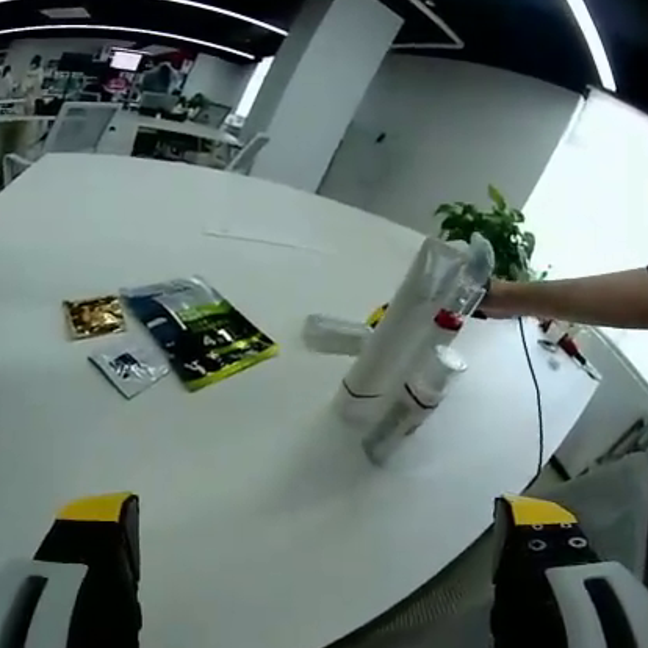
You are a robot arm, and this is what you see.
- Would tapping the plant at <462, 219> from the left move it closer to the middle of the image?
- no
- If the plant were picked up and set down right beside the small white bottle at <417, 398>, would it have moved mostly toward the camera or away from the camera?
- toward the camera
- Tapping the plant on its right edge sends it which way, toward the centre or away from the centre of the image?
- toward the centre
- Comparing closeness to the camera, which of these claims is a mistake: the plant is nearer or the small white bottle at <417, 398> is nearer?
- the plant is nearer
